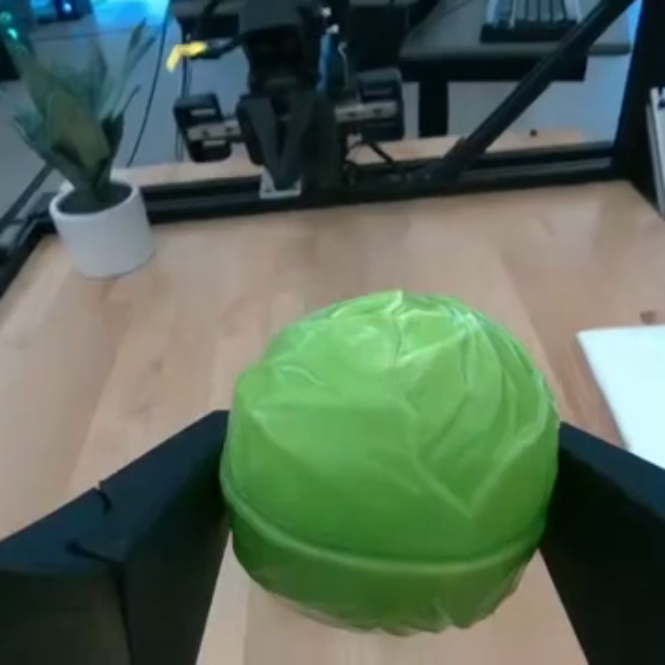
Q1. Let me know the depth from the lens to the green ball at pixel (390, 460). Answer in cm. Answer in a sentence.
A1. The green ball at pixel (390, 460) is at a depth of 7.0 cm.

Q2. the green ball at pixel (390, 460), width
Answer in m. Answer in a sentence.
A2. The estimated width of the green ball at pixel (390, 460) is 0.045 m.

